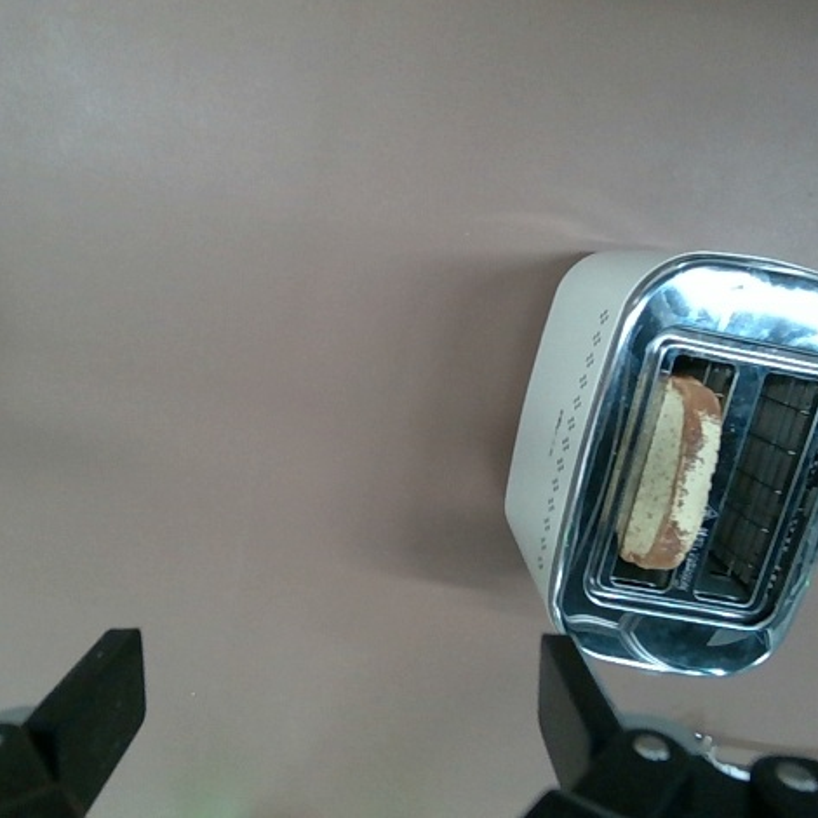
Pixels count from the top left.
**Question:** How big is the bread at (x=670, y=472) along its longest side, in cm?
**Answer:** Best guess, 10.2 centimeters.

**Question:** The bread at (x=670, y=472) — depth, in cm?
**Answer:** 33.9 centimeters, roughly.

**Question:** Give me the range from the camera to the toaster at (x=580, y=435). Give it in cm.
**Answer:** Its depth is about 39.0 centimeters.

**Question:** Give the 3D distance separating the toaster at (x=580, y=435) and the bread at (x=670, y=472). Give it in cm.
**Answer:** Somewhere around 6.2 centimeters.

